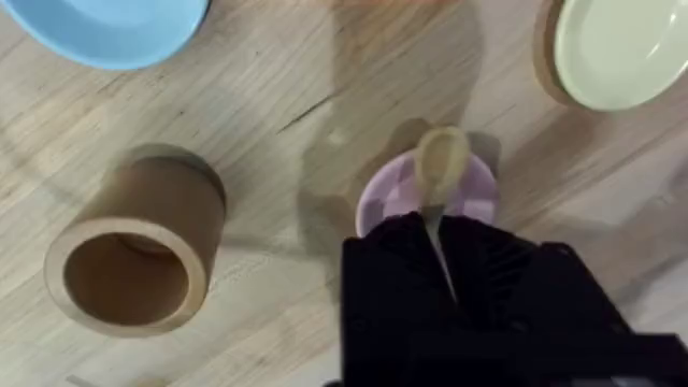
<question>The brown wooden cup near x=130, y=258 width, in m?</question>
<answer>0.055 m</answer>
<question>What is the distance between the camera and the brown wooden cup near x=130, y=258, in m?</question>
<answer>0.188 m</answer>
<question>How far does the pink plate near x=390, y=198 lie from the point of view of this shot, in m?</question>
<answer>0.209 m</answer>
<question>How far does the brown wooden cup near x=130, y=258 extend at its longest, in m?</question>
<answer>0.084 m</answer>
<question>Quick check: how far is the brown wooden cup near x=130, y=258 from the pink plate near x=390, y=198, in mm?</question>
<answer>133 mm</answer>
